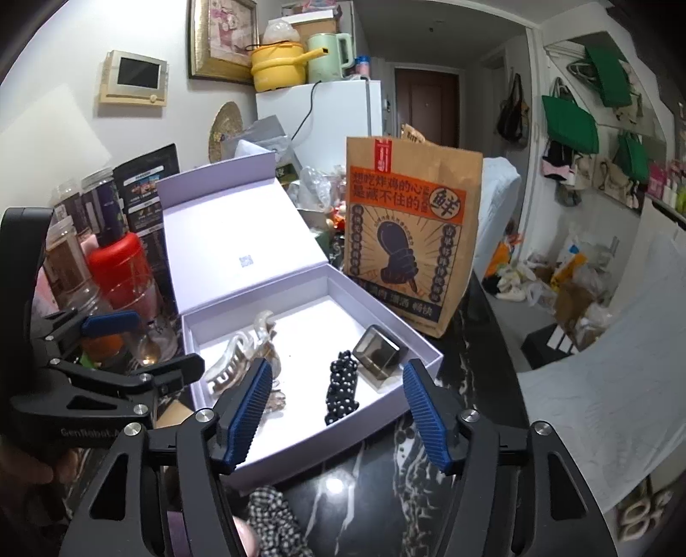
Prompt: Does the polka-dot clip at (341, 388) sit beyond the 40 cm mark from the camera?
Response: Nope.

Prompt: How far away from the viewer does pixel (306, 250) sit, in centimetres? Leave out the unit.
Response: 38.1

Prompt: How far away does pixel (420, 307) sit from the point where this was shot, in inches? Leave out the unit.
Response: 12.4

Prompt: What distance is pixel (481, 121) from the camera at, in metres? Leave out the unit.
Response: 2.163

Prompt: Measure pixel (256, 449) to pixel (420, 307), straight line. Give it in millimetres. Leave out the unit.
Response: 245

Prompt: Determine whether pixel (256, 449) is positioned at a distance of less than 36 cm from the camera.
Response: Yep.

